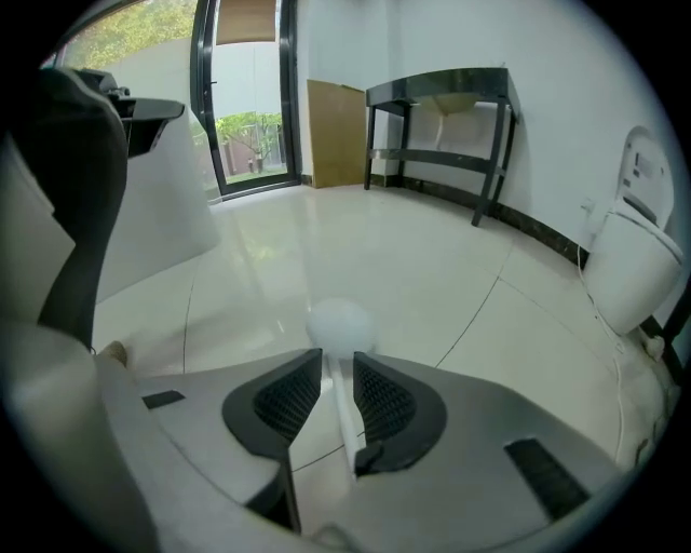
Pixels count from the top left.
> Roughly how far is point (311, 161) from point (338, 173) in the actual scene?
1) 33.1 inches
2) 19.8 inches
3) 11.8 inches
3) 11.8 inches
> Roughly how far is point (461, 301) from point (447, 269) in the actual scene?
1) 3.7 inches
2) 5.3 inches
2) 5.3 inches
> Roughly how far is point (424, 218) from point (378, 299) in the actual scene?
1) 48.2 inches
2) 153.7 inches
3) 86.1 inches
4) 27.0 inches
4) 27.0 inches
